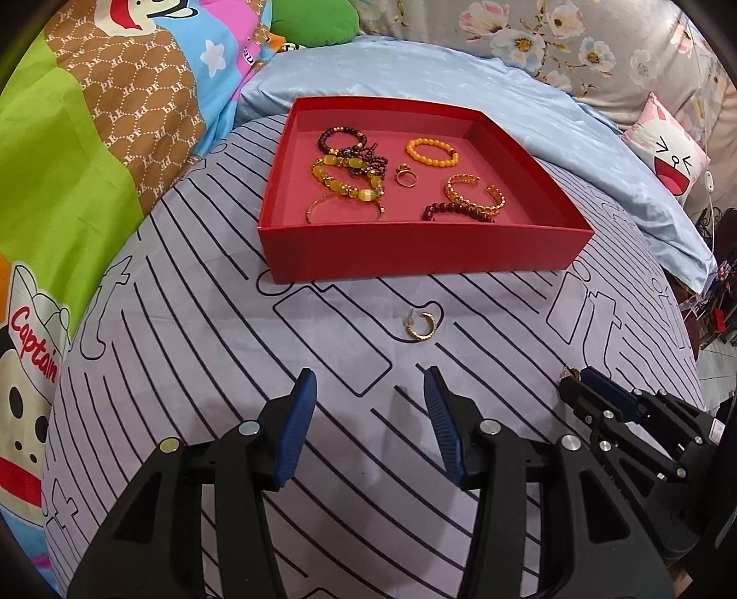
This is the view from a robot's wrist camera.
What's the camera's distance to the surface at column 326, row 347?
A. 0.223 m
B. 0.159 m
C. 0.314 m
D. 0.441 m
B
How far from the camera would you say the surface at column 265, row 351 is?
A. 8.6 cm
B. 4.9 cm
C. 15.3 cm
C
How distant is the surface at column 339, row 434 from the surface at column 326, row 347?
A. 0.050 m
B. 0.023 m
A
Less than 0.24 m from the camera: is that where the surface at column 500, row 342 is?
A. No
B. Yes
B
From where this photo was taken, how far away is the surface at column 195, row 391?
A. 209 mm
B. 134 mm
B
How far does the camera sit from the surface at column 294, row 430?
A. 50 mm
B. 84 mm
B
